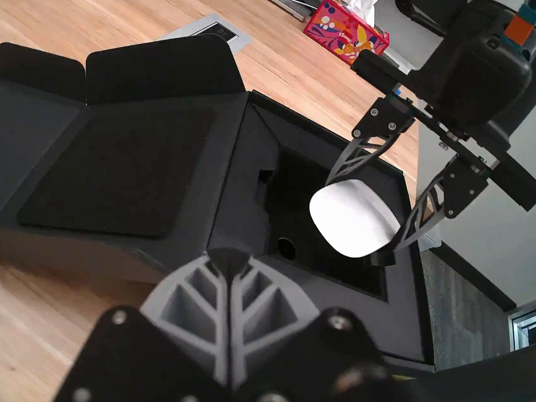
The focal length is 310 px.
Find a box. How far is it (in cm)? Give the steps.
Pixel: (335, 28)
Edges: (333, 53), (358, 18)
Apparent size = √((358 - 333)² + (53 - 18)²) = 43 px
True size ≈ 11.7 cm
Depth = focal length · true size / apparent size = 310 · 11.7 / 43 = 84.3 cm
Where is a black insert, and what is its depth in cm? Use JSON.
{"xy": [120, 181], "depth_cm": 25.5}
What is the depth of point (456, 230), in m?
1.615
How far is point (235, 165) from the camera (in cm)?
26.0
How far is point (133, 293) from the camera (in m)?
0.306
